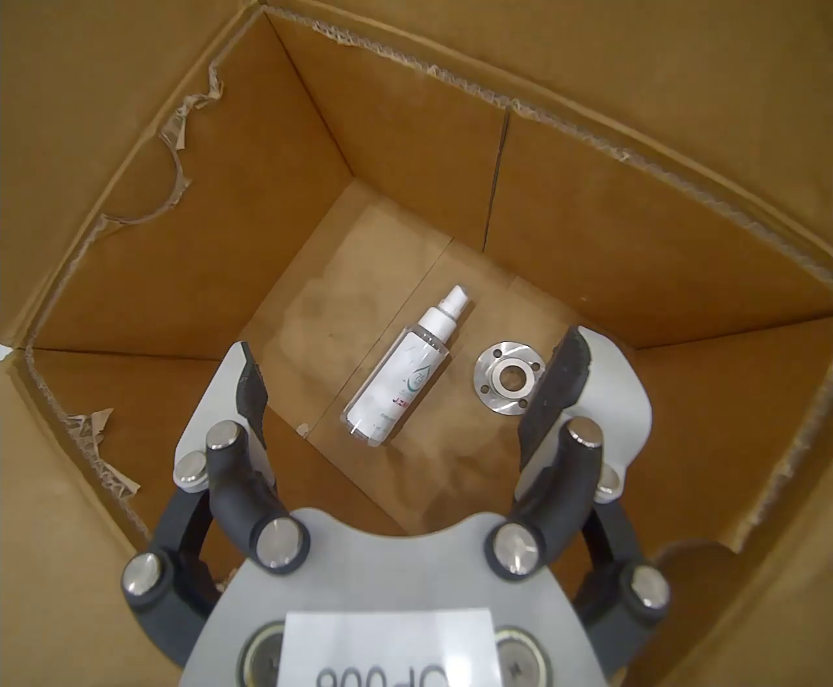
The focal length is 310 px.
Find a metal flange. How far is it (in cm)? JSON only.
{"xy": [509, 377], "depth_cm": 23.7}
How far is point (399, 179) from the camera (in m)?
0.242
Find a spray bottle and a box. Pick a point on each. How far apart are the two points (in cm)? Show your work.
Spray bottle: pixel (404, 380), depth ≈ 23.0 cm
Box: pixel (586, 213), depth ≈ 14.5 cm
Offset in the image plane ≈ 12.7 cm
Depth offset = 23.0 - 14.5 = 8.5 cm
Straight-line distance = sqrt(offset in the image plane^2 + depth offset^2) = sqrt(12.7^2 + 8.5^2) = 15.3 cm
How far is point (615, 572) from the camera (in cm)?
6.6
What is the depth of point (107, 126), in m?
0.140
